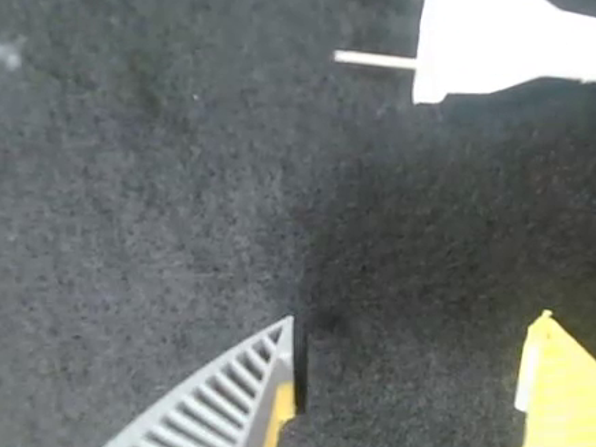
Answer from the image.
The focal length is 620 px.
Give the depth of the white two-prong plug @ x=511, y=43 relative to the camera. Roughly 10.1 cm.
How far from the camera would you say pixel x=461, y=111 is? About 11.4 cm.
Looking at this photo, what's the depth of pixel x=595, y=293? About 11.9 cm.
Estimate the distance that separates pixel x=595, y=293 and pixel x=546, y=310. Looks like 1.0 cm.
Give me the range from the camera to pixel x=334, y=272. 12.4 cm from the camera.
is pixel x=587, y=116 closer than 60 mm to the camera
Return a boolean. False
